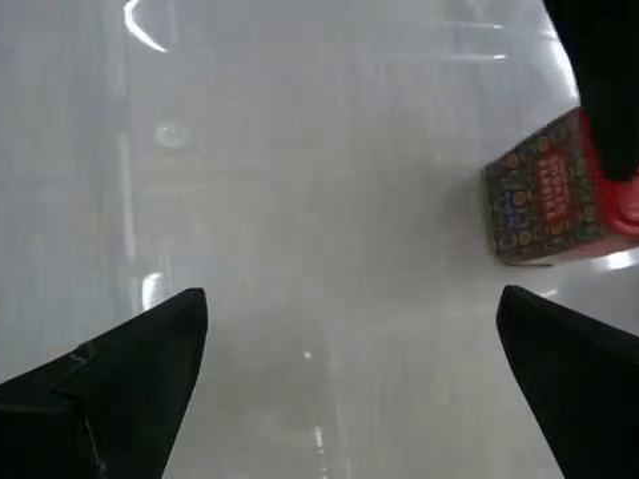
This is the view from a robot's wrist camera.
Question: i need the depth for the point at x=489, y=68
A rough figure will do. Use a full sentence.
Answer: The depth of the point at x=489, y=68 is 29 centimetres.

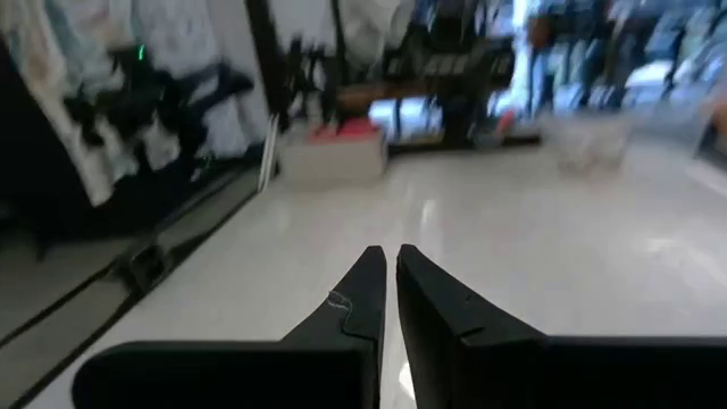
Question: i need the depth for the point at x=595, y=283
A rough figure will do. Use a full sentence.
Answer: The depth of the point at x=595, y=283 is 33 centimetres.

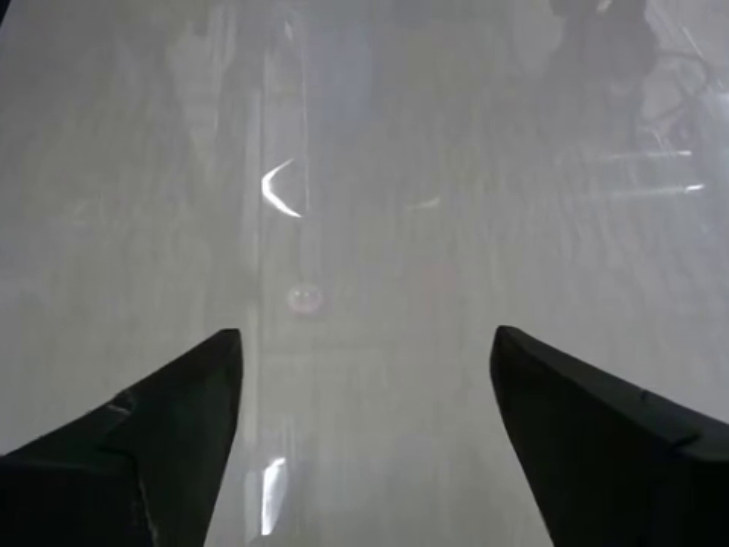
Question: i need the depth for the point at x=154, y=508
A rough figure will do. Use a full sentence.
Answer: The depth of the point at x=154, y=508 is 6 centimetres.

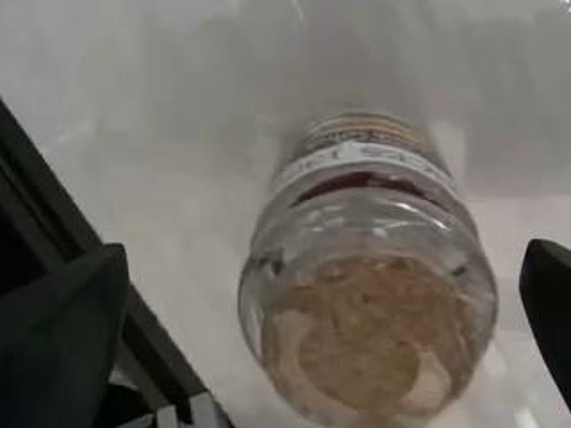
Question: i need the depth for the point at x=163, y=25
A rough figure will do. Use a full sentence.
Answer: The depth of the point at x=163, y=25 is 13 centimetres.

